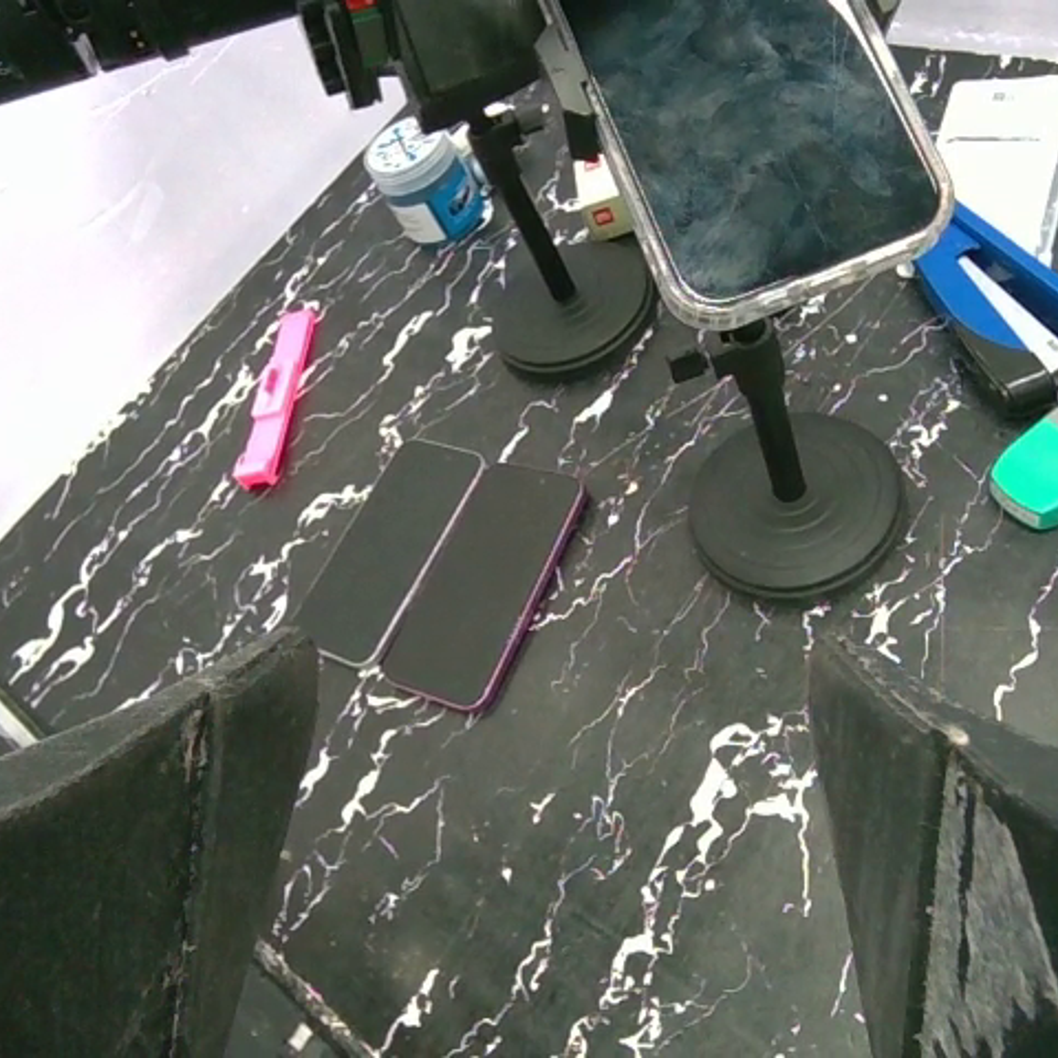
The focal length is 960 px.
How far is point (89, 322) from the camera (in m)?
0.767
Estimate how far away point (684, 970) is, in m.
0.405
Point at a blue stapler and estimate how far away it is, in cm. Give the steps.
Position in the image: (1030, 325)
Edges: (973, 378), (1052, 269)
Apparent size = sqrt((1052 - 973)**2 + (378 - 269)**2) = 135 px
True size ~ 6.7 cm
Distance from the camera = focal length * true size / apparent size = 960 * 6.7 / 135 = 47.6 cm
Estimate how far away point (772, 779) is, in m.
0.435
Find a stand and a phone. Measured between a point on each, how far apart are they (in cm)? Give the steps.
Stand: pixel (796, 494), depth ~ 48.2 cm
Phone: pixel (466, 618), depth ~ 52.7 cm
Offset across the image ~ 18.5 cm
Depth offset = 52.7 - 48.2 = 4.5 cm
Straight-line distance = sqrt(offset across the image**2 + depth offset**2) = sqrt(18.5**2 + 4.5**2) = 19.0 cm
